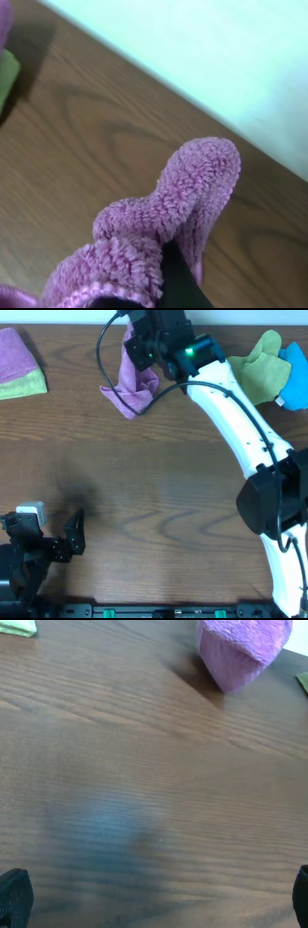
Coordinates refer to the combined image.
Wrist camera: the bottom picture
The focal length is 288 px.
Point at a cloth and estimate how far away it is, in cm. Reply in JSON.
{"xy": [242, 652], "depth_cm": 34.6}
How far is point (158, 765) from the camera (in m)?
0.302
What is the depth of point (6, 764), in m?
0.245
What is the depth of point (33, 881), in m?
0.198
